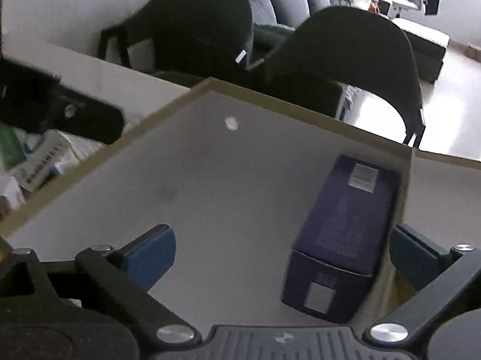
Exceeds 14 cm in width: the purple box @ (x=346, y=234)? no
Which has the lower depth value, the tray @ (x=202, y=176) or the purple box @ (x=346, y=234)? The purple box, I think.
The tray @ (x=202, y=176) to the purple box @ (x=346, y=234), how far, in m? That's roughly 0.207 m.
